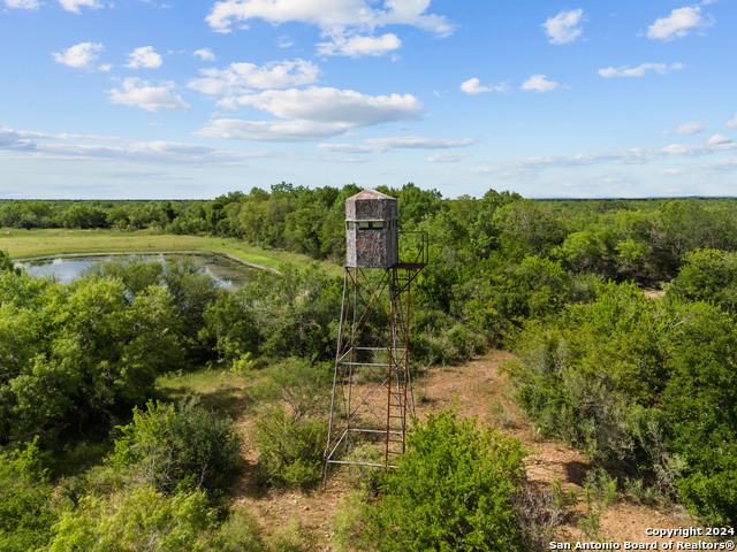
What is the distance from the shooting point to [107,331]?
16859 millimetres

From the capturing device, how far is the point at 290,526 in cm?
1066

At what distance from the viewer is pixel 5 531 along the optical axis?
9086 mm

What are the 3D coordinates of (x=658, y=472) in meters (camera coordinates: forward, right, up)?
(11.39, 8.33, -5.65)

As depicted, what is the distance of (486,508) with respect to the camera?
8180 mm

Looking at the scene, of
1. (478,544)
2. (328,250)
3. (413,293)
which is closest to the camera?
(478,544)

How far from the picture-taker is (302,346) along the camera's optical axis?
24078mm

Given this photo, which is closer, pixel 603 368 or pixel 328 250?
pixel 603 368

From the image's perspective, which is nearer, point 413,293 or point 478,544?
point 478,544

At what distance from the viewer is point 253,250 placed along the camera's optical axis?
253 ft

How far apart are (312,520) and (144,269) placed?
21.6 meters

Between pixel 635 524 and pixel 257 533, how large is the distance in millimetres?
10057

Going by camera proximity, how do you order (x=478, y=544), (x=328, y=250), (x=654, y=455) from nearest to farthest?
(x=478, y=544) → (x=654, y=455) → (x=328, y=250)

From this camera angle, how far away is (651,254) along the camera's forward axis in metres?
41.2

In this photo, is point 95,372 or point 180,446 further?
point 95,372

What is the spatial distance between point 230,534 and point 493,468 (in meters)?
6.62

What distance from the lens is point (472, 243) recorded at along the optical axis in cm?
4194

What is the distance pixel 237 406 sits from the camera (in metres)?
18.7

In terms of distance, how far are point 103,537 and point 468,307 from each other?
21212mm

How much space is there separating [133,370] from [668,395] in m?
19.7

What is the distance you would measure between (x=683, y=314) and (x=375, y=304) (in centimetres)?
1479

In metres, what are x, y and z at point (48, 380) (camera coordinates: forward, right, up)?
(14.42, -11.64, -3.80)

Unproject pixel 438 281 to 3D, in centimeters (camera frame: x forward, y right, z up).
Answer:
(2809, 494, -37)
